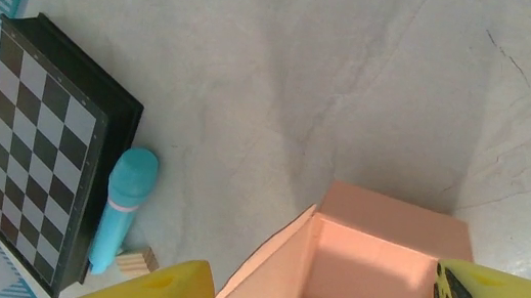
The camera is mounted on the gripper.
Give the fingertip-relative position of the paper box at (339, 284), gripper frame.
Right 1.8 centimeters, down 20.1 centimeters, forward 18.4 centimeters.
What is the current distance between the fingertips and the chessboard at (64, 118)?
43.5 centimeters.
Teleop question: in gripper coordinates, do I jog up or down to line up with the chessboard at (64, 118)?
Down.
